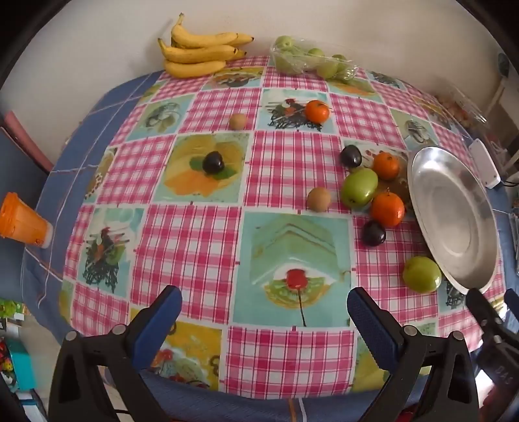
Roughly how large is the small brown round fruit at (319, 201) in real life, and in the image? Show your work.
True span: about 2.5 cm
Endpoints: (319, 187), (319, 212)
Span in the image = 212 - 187 = 25 px
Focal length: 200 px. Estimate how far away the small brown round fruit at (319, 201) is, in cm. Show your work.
Depth = focal length * true span / span in the image = 200 * 2.5 / 25 = 20.0 cm
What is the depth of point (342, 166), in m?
0.232
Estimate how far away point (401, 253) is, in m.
0.188
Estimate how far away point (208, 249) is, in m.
0.200
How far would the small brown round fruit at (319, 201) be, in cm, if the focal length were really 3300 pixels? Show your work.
Depth = focal length * true span / span in the image = 3300 * 2.5 / 25 = 330.0 cm
